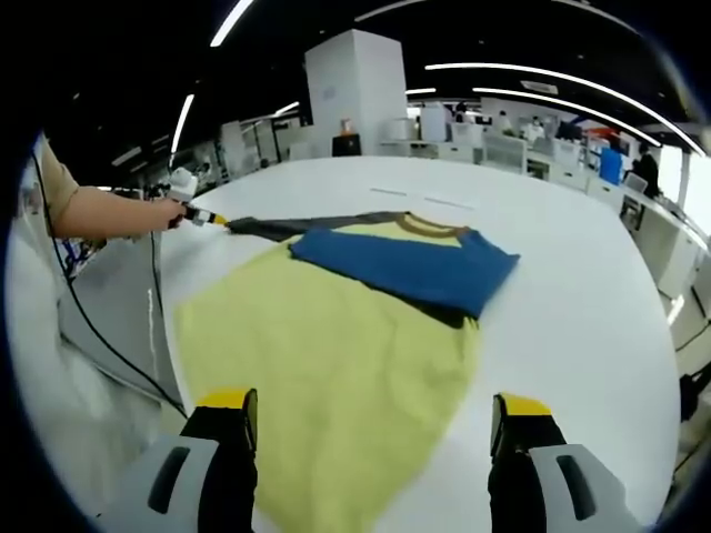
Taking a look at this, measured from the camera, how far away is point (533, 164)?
169.8 cm

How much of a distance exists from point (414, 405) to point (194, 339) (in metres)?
0.246

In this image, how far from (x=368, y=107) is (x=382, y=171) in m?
2.572

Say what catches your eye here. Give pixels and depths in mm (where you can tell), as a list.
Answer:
- brown-edged collar (428, 230): 363 mm
- white table (578, 322)
- grey sleeve (294, 225): 433 mm
- blue sleeve (411, 267): 276 mm
- garment (333, 355): 182 mm

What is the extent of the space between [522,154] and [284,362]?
7.614 feet

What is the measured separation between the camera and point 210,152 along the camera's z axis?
12.968ft

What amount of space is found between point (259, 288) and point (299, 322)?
92 millimetres

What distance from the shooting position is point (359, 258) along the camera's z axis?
303mm

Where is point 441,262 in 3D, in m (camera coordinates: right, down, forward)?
(0.092, -0.024, 0.277)

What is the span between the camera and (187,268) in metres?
0.399

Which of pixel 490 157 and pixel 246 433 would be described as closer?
pixel 246 433

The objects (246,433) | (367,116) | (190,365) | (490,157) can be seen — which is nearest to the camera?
(246,433)

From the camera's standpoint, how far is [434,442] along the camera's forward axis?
0.385 feet

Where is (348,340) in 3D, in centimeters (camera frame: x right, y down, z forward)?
(-1.5, 4.8, 19.2)

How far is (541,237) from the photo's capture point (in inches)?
12.95

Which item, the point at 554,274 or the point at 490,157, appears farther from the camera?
the point at 490,157

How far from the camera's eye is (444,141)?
206.9 cm

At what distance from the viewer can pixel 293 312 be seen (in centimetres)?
22.8
